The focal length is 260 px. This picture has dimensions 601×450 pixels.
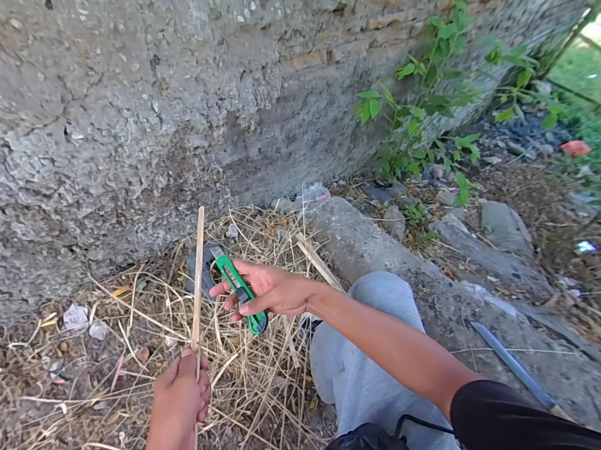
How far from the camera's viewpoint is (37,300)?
2.343ft

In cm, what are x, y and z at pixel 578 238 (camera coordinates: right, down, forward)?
(171.2, 8.5, 163.2)

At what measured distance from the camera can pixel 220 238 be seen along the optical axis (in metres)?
0.924

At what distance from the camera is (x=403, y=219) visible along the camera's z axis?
1281mm

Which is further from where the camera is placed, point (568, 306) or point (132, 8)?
point (568, 306)

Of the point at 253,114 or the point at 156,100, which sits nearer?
the point at 156,100

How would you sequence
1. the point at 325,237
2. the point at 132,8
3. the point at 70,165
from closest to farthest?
the point at 132,8
the point at 70,165
the point at 325,237

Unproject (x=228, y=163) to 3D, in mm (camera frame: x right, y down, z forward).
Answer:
(-232, -199, 858)

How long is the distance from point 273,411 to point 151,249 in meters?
0.603

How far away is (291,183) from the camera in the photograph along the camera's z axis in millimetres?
1162

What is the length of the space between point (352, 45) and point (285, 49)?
30.8 centimetres

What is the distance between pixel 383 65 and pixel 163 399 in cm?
128.9

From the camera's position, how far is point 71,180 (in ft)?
1.873

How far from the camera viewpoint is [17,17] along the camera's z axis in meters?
0.393

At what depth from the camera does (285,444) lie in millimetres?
674

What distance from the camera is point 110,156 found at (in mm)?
597

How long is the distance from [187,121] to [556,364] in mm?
1199

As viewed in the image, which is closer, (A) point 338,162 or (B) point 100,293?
(B) point 100,293

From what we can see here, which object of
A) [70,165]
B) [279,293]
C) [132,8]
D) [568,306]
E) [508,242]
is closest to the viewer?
[279,293]

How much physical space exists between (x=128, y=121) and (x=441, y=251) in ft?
4.148

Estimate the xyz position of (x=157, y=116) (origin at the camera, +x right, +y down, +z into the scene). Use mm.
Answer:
(-328, -250, 608)

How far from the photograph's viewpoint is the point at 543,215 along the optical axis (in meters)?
1.974

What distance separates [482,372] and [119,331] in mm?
1019
